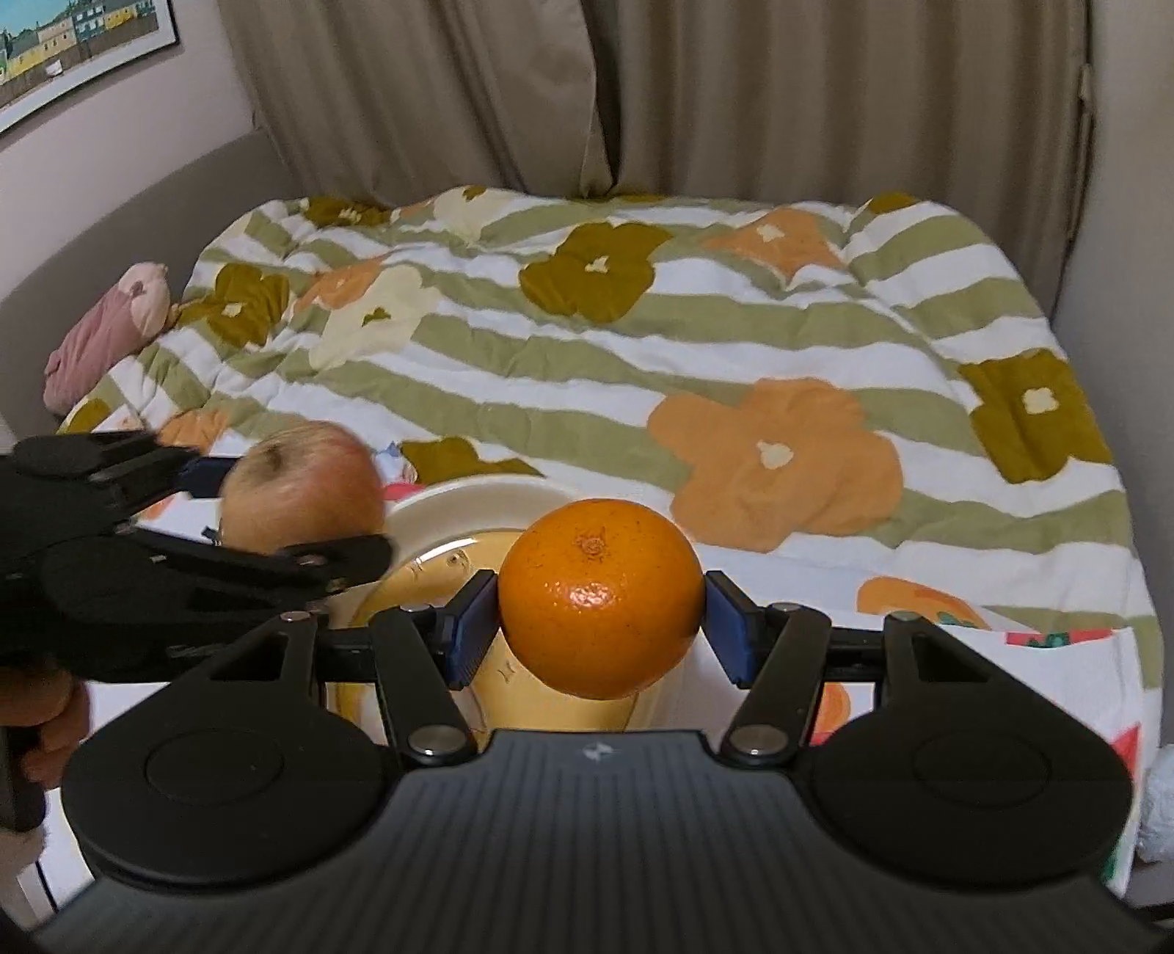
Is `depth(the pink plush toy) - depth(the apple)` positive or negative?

positive

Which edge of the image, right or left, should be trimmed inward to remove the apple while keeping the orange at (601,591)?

left

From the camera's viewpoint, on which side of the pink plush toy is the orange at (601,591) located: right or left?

right

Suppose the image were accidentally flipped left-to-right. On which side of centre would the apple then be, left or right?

right

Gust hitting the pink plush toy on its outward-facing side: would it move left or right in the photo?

right

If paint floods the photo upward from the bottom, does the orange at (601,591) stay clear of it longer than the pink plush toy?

no

